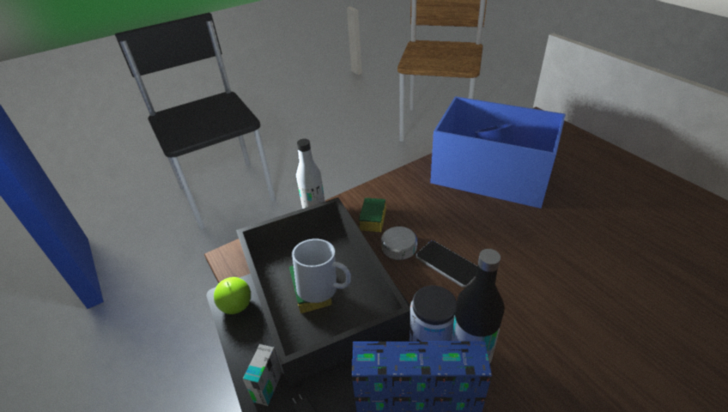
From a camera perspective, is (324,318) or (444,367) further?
(324,318)

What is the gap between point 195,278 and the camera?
197.7cm

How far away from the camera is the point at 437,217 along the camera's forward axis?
3.810 ft

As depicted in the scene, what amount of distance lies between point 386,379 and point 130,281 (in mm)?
1677

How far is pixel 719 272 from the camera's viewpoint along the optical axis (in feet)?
3.22

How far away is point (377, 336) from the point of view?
0.86m

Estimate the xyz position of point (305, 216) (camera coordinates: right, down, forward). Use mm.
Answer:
(-145, 26, 1103)

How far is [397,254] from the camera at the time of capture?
104.2 cm

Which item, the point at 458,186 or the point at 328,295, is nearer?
the point at 328,295

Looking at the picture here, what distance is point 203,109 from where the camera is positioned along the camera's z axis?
2.18 meters

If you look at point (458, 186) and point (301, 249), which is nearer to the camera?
point (301, 249)

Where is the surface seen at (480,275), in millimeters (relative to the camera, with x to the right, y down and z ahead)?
(174, 105, 670)

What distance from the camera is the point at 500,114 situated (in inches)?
49.70

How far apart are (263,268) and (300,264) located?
225 millimetres

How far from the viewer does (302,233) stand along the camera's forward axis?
3.714 feet

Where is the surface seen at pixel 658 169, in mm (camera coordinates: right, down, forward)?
(830, -103, 1262)

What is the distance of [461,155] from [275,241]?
0.53m

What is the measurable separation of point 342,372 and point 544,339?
401 millimetres

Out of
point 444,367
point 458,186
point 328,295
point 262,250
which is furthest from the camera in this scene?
point 458,186

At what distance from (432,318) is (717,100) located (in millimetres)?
916

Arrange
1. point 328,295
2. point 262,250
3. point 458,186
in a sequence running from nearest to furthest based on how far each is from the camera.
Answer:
point 328,295, point 262,250, point 458,186

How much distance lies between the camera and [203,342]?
1.73m

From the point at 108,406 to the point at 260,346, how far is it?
1.12 meters
